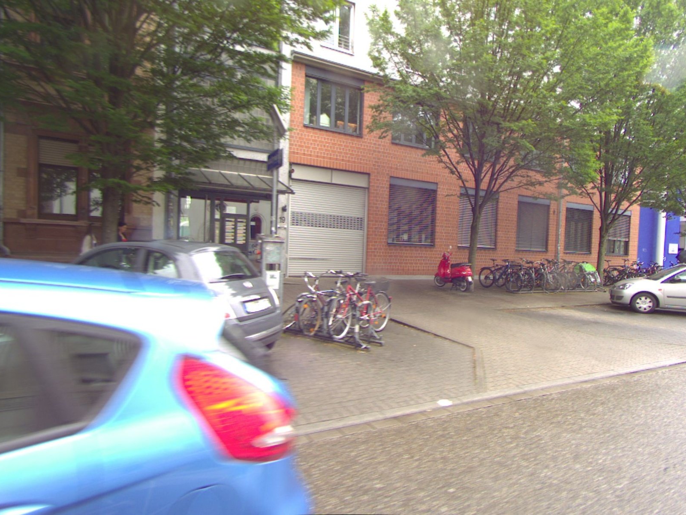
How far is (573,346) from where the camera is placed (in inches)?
281

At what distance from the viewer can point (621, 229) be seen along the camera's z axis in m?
24.3

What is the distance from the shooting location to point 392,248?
16.4 metres

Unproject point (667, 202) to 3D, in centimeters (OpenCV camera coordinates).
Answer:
(1515, -248, 1946)

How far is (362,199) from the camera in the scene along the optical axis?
52.1 ft

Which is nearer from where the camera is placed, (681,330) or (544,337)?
(544,337)

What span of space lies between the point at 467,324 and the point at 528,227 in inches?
544

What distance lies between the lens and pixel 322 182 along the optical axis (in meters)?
15.1

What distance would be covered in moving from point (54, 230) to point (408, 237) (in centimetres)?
1165

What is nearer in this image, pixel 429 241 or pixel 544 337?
pixel 544 337

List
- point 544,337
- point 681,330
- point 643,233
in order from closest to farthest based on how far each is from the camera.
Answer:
point 544,337 < point 681,330 < point 643,233

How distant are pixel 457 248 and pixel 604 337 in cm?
1032

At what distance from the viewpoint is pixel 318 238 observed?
15.1 meters

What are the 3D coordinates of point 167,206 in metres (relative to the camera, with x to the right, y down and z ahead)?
(-5.11, -1.43, 12.43)

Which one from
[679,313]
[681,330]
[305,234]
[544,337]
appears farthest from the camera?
[305,234]

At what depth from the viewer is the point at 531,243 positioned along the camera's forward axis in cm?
2057

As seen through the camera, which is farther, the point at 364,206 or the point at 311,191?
the point at 364,206

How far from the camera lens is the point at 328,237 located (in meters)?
15.3

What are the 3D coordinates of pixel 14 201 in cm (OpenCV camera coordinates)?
(-829, -134, 1083)

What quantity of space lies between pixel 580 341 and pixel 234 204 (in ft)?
39.2

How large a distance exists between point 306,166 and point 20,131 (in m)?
7.91

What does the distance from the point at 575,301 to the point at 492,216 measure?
7.16 metres

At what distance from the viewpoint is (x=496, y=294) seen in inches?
505
